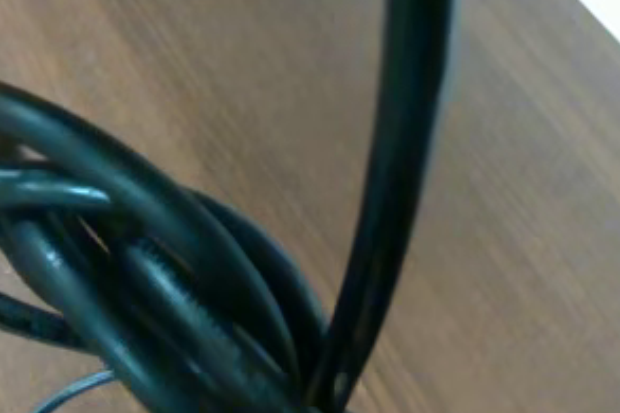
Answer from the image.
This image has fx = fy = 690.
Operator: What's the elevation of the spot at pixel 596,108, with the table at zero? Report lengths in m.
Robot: 0.000 meters
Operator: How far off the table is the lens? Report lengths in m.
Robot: 0.351 meters
